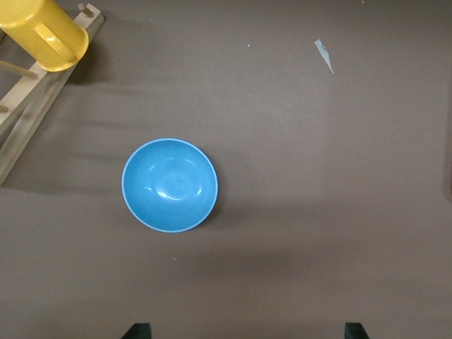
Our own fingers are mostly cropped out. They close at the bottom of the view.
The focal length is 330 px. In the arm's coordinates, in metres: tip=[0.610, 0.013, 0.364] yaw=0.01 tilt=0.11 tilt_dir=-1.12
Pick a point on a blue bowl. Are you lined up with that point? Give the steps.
Blue bowl: at (169, 185)
Going straight down, the gripper lands at: (252, 201)
Error right in the image ≈ -0.126 m
Error up in the image ≈ 0.032 m
Image right, in the arm's axes = (cos(yaw), sin(yaw)) = (cos(0.01), sin(0.01)) = (1.000, 0.010)
Image up, in the arm's axes = (-sin(yaw), cos(yaw)) = (-0.010, 1.000)
Move = error right · image right + error up · image up = -0.126 · (1.000, 0.010) + 0.032 · (-0.010, 1.000) = (-0.126, 0.031) m
Goal = tip + move = (0.610, 0.013) + (-0.126, 0.031) = (0.484, 0.044) m
Length of the move = √((-0.126)² + 0.031²) = 0.130 m
Lined up (within 0.02 m)? 0.130 ≥ 0.02, so no
